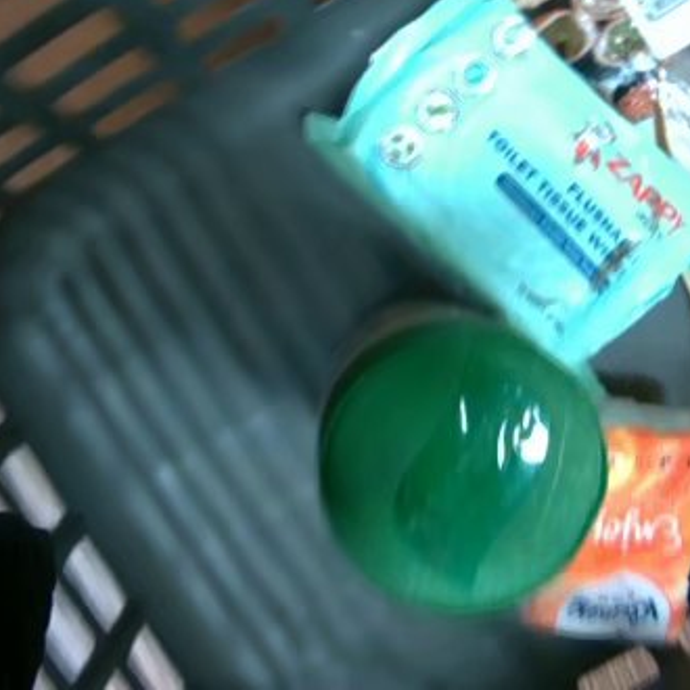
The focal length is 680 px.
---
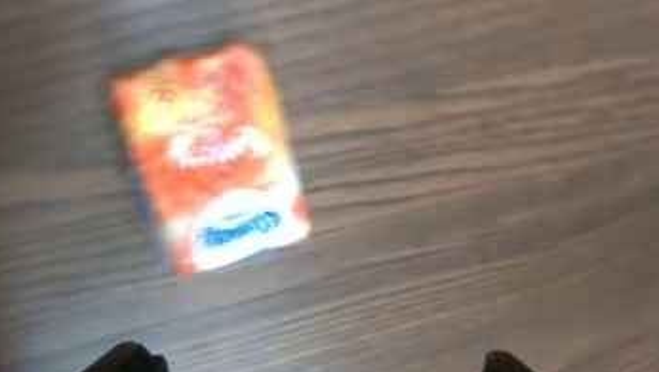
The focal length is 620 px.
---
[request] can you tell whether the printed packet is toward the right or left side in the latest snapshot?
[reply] left
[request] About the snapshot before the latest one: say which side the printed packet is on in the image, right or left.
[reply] right
